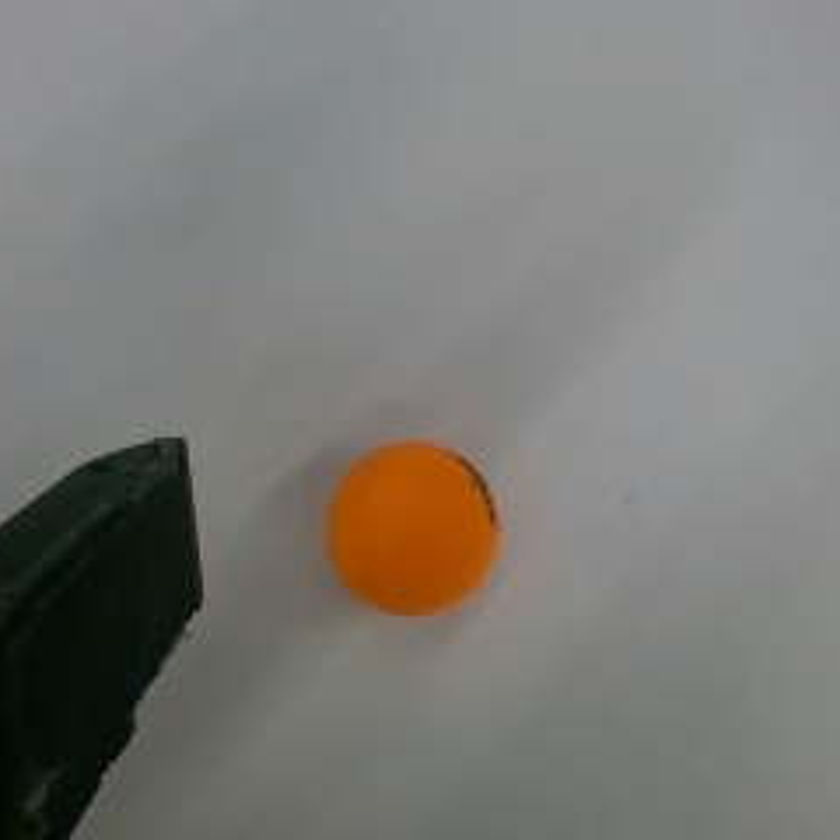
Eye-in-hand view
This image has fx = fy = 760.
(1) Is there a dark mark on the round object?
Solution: Yes, near its edge.
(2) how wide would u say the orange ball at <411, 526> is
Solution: About 38 mm across.
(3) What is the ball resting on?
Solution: A plain pale grey or white surface.
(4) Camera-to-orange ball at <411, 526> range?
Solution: Roughly 166 mm.
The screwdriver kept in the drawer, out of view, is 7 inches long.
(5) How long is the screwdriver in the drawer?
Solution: 7 inches
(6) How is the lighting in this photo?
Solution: The lighting is fairly dim and soft, with faint shadows.
